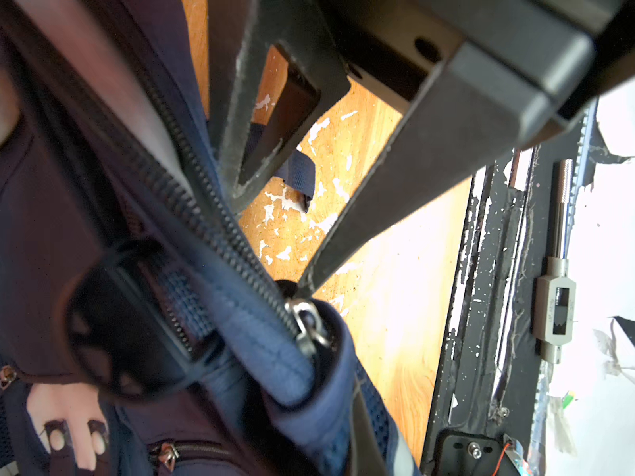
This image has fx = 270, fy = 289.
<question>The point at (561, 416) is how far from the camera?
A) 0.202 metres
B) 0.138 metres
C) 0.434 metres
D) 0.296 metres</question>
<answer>D</answer>
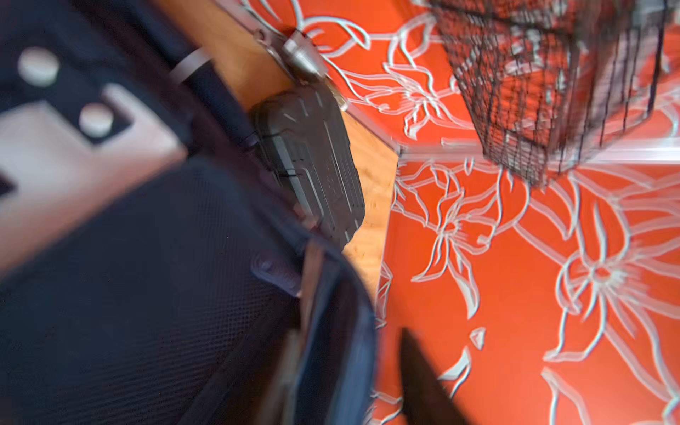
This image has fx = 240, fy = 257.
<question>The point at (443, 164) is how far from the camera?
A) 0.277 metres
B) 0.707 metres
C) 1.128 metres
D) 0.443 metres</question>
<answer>B</answer>
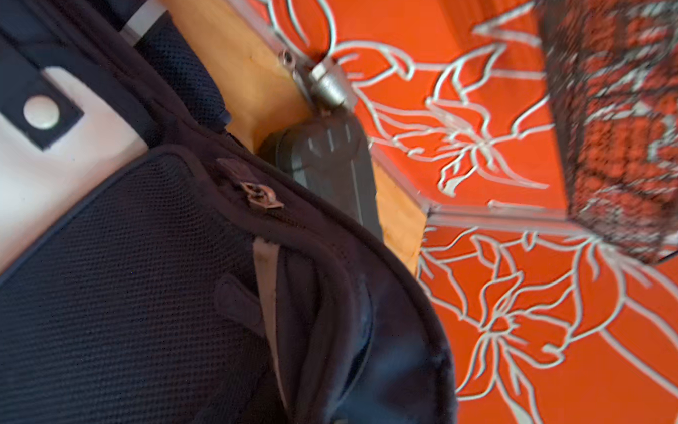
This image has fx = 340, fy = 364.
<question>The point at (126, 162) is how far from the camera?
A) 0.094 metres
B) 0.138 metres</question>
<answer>B</answer>
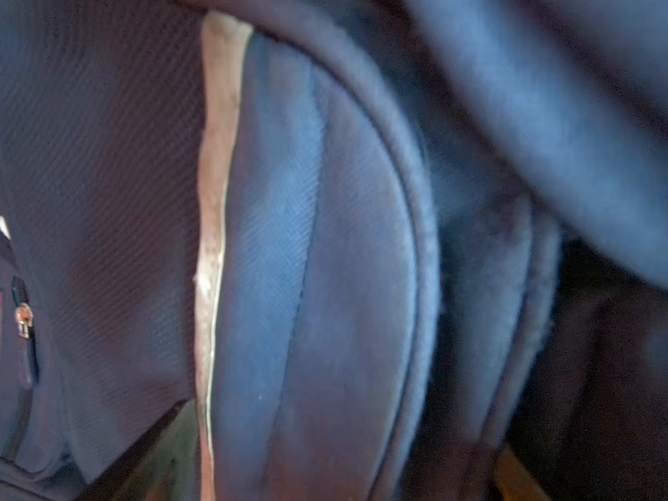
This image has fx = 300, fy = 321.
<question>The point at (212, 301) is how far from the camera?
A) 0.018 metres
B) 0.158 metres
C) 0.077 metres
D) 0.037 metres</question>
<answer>C</answer>
